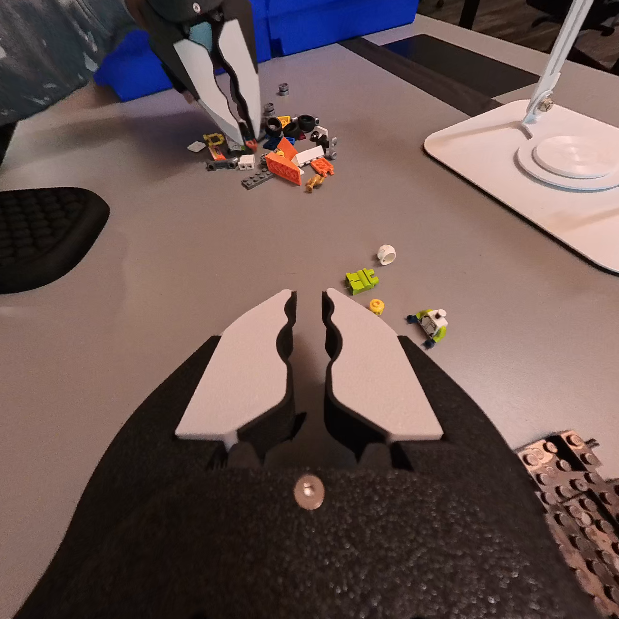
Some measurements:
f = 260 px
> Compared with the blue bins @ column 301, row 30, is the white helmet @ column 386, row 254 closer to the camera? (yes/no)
Yes
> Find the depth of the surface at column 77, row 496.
Approximately 141mm
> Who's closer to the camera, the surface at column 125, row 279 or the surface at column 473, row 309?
The surface at column 473, row 309
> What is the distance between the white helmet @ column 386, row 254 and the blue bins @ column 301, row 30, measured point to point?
Approximately 510mm
